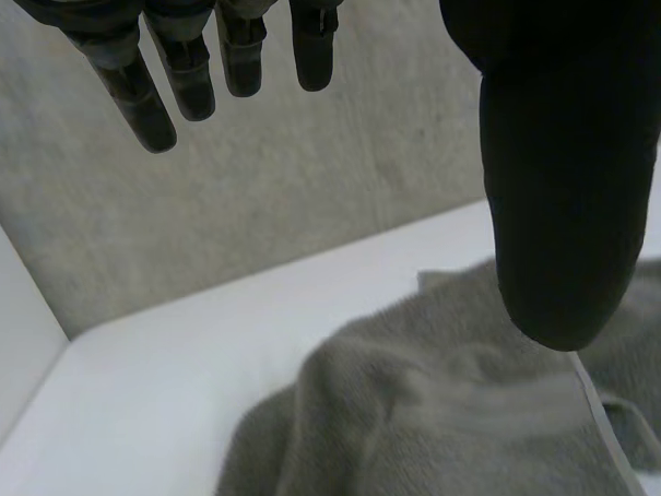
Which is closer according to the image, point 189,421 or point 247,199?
point 189,421

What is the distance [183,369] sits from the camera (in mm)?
554

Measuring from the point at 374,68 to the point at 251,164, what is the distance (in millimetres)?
247

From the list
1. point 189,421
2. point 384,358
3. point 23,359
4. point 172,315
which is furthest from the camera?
point 172,315

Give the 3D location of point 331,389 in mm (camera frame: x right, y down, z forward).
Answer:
(1, 101, 306)

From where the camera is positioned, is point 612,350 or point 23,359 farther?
point 23,359

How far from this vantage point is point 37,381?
1.922 ft

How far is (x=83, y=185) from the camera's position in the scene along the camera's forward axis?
0.647m

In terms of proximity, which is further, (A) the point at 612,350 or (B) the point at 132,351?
(B) the point at 132,351

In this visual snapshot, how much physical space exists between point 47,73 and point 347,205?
0.480 m

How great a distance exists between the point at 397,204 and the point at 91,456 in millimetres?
573

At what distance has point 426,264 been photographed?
64.8 cm

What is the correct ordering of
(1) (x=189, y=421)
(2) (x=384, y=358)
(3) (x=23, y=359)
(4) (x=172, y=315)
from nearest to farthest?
(2) (x=384, y=358) < (1) (x=189, y=421) < (3) (x=23, y=359) < (4) (x=172, y=315)

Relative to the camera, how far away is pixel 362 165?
0.727 meters

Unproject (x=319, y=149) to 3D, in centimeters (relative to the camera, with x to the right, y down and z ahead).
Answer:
(-1.8, -16.2, 70.3)

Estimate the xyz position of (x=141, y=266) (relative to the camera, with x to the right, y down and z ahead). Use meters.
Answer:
(-0.312, 0.030, 0.706)

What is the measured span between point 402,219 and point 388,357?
0.492 meters

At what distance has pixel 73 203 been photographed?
2.141ft

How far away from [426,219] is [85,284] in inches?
23.31

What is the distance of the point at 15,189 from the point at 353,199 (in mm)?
518

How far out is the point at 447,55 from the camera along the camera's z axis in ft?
2.288

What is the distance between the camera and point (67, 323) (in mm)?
705

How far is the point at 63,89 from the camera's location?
1.970 feet
